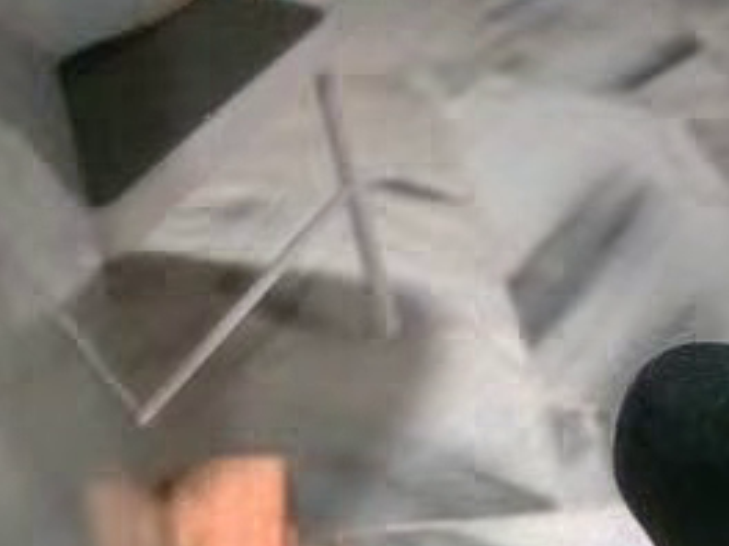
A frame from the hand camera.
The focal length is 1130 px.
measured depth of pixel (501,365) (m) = 1.112
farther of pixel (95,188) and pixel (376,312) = pixel (376,312)
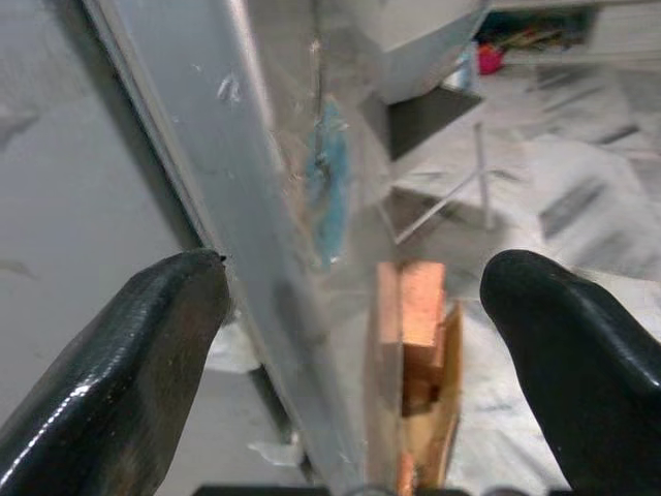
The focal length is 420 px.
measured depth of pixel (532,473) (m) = 0.692
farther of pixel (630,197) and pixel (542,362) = pixel (630,197)
